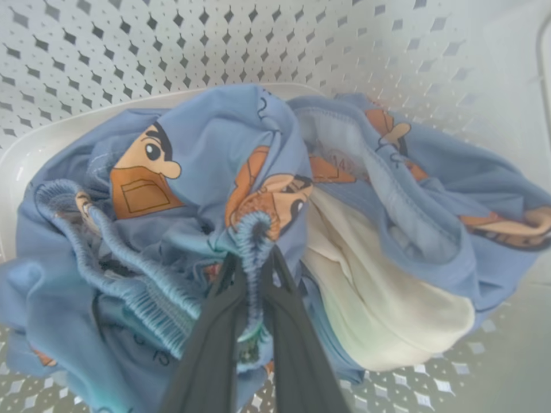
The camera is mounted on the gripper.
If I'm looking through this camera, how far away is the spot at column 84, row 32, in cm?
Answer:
Maybe 11.2 centimetres.
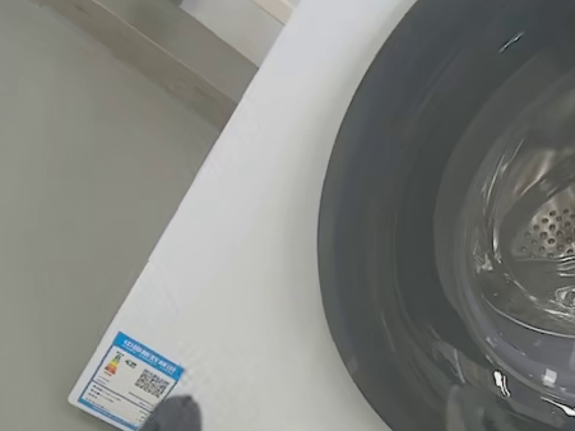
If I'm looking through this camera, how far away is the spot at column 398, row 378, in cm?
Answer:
Maybe 47.3 centimetres.
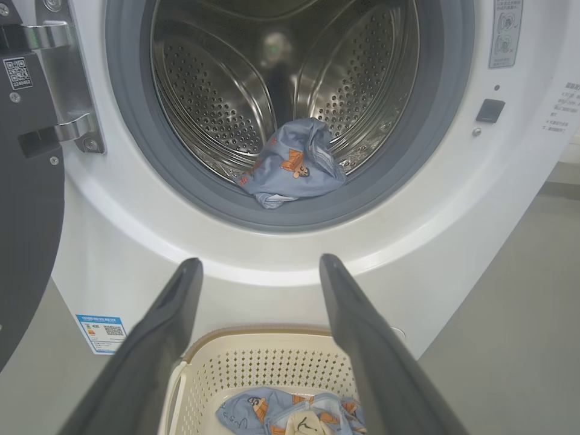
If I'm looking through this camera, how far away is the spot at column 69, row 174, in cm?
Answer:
Maybe 28.3 centimetres.
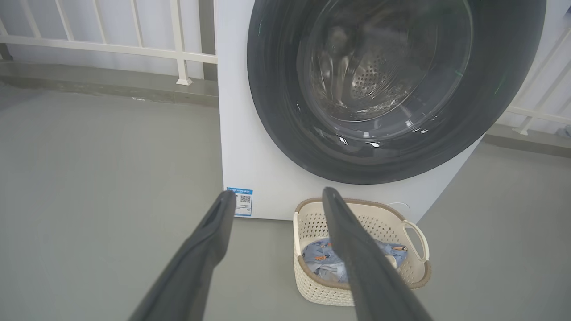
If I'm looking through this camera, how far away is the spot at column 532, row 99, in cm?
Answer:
Maybe 131.3 centimetres.
